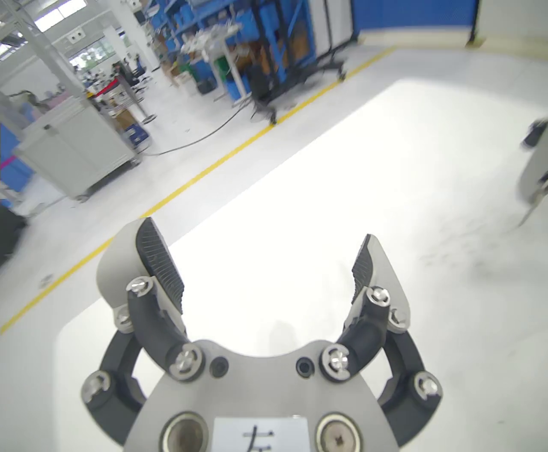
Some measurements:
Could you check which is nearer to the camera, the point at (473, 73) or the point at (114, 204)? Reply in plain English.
The closer one is the point at (473, 73).
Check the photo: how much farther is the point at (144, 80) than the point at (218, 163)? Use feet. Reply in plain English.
That's about 16.8 feet.
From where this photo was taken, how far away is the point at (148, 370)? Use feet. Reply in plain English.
Around 0.9 feet.
